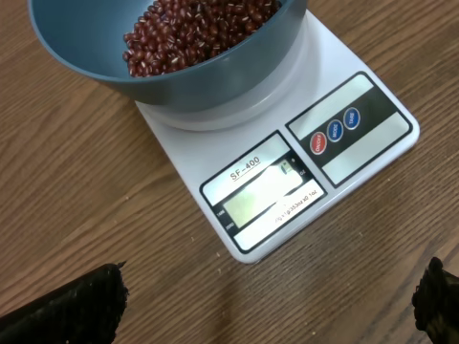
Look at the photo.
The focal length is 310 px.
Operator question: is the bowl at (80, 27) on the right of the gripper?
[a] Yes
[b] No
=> [b]
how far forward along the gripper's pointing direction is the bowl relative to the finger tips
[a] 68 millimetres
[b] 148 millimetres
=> [b]
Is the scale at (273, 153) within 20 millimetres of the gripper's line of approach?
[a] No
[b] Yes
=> [b]
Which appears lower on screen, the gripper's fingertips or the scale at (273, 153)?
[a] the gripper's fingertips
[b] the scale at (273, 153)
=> [a]
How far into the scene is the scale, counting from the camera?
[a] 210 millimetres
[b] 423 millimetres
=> [a]
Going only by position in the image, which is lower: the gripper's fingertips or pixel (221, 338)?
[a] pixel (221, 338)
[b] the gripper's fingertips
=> [a]
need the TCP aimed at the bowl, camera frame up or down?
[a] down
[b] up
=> [b]
